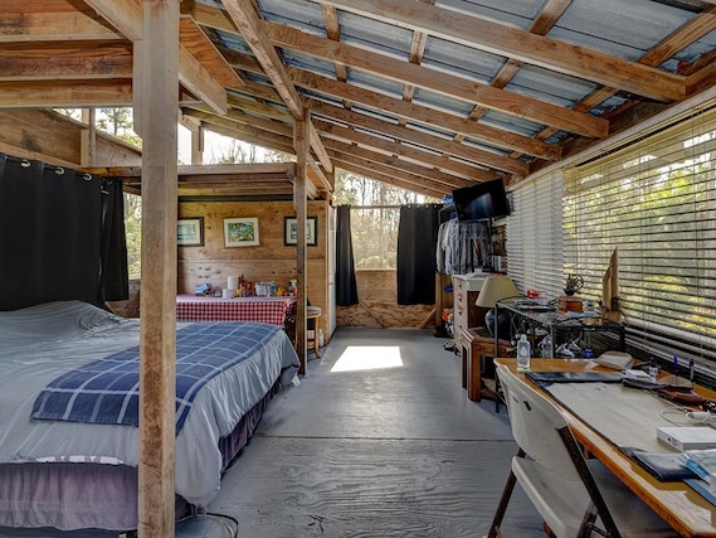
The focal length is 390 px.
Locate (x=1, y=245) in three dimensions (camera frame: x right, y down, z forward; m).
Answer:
(-2.85, -0.19, 3.17)

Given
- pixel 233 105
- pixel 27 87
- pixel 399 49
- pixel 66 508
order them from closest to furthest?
pixel 66 508, pixel 27 87, pixel 399 49, pixel 233 105

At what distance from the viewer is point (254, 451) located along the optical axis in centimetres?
259

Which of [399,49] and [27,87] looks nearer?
[27,87]

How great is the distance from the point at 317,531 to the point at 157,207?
62.8 inches

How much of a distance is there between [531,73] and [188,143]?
524 centimetres

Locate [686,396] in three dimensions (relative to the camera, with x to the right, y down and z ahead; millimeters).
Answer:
(1357, 525, 1616)

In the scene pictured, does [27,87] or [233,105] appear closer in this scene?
[27,87]

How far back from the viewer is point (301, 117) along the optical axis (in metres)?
4.11

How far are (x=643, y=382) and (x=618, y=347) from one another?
804 mm

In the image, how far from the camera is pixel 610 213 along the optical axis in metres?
2.70

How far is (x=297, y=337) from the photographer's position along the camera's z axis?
171 inches

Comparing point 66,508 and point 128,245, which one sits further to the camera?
point 128,245

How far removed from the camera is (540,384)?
1.83 meters

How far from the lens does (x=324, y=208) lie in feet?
19.5

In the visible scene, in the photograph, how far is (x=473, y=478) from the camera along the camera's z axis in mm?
2266

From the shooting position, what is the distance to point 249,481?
2.24 meters

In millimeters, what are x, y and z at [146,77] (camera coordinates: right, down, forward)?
(-788, -713, 1474)

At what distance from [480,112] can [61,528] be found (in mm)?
3761

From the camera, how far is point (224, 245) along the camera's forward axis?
19.6 ft

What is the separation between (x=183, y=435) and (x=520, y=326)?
288cm

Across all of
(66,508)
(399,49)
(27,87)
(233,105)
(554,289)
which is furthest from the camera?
(233,105)

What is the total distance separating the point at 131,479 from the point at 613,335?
2945 millimetres
